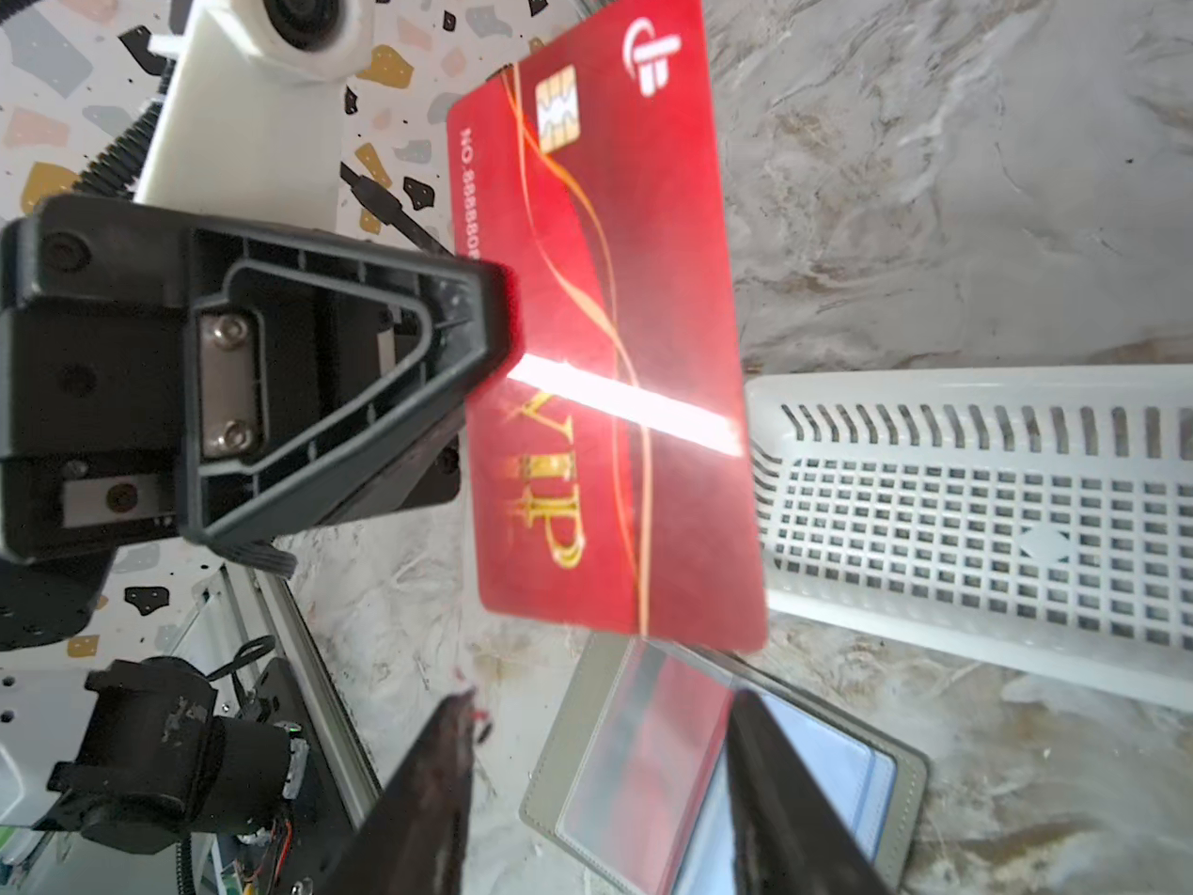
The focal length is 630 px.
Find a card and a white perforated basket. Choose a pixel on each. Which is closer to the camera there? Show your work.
Card: pixel (608, 438), depth: about 9.6 cm
White perforated basket: pixel (1035, 521), depth: about 26.0 cm
Comparison: 9.6 < 26.0
Closer: card
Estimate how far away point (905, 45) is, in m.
0.443
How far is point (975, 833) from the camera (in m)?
0.227
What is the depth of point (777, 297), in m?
0.404
